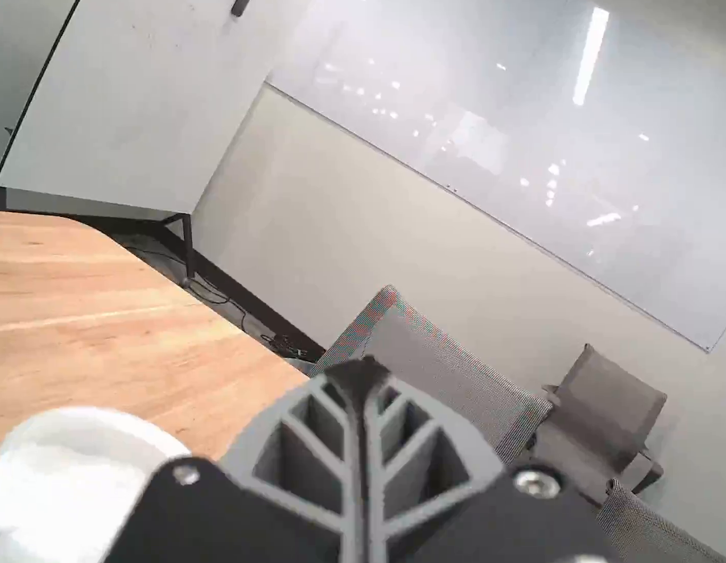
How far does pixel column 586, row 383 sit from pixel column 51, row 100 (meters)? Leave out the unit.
2.62
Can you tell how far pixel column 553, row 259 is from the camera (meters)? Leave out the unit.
2.49
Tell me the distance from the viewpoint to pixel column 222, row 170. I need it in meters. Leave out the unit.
3.04
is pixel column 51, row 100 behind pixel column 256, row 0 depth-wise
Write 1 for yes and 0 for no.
0
